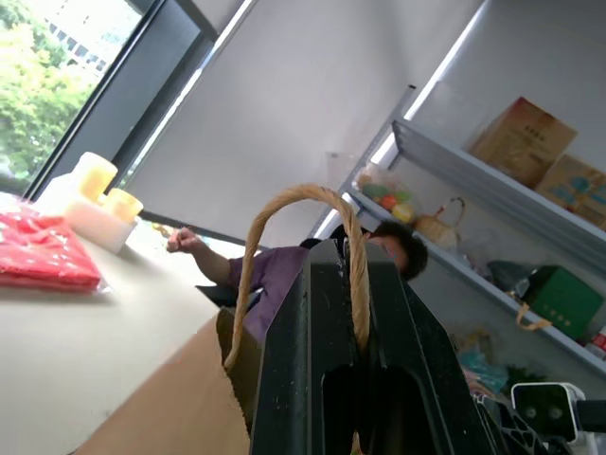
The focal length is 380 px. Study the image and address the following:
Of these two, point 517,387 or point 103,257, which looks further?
point 103,257

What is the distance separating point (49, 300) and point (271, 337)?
46.9cm

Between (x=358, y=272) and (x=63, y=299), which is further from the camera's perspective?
(x=63, y=299)

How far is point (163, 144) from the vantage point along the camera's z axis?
1.034 m

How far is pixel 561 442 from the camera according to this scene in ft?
0.868

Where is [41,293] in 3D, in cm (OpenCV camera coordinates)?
(-30.5, 7.6, 42.9)

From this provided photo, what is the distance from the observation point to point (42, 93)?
1.001 meters

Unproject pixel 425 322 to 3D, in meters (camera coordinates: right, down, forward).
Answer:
(0.022, 0.017, 0.068)

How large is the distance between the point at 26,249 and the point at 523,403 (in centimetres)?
54.0

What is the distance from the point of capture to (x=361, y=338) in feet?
0.204

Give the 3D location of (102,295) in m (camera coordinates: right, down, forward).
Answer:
(-0.277, 0.093, 0.512)

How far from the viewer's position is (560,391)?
0.926 feet

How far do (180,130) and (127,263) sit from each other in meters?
0.517

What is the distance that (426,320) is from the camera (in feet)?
0.224

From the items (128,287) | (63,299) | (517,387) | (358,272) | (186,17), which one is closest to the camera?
(358,272)

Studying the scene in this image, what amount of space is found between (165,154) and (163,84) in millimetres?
186

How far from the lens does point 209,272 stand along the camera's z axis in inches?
44.29

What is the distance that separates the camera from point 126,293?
0.562 meters

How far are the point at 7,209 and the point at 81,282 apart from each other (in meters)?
0.145

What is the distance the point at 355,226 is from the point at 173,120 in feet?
3.453

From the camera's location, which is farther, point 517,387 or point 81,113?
point 81,113

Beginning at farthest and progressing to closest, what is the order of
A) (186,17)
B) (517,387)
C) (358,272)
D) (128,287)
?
1. (186,17)
2. (128,287)
3. (517,387)
4. (358,272)

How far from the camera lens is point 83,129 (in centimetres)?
99.0
